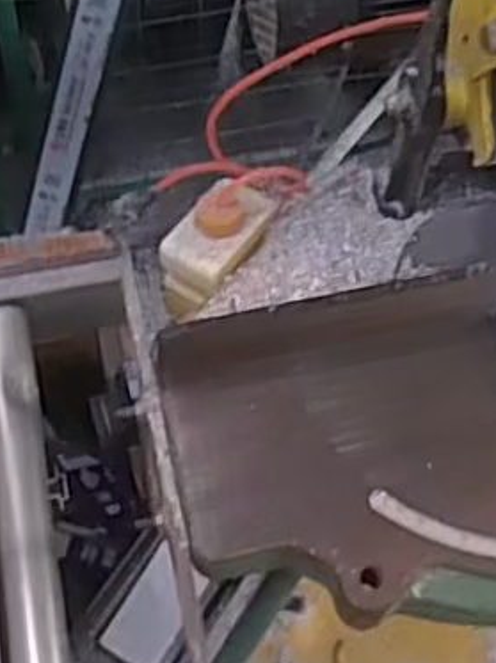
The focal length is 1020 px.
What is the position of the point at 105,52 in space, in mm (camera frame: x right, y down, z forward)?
(-186, -365, 1308)

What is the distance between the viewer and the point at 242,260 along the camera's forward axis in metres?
0.843

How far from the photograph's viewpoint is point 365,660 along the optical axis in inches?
56.96

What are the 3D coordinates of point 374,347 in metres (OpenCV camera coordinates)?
(0.096, 0.011, 0.772)

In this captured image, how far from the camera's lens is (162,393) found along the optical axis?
783 millimetres

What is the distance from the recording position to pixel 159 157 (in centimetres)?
177.3

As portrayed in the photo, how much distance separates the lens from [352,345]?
2.519 feet

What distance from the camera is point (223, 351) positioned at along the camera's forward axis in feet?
2.496

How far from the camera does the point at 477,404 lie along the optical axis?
77.9 centimetres

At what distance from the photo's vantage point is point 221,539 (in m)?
0.736

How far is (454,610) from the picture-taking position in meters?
0.729

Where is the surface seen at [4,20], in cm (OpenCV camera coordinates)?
(-31.5, -40.3, 129.7)
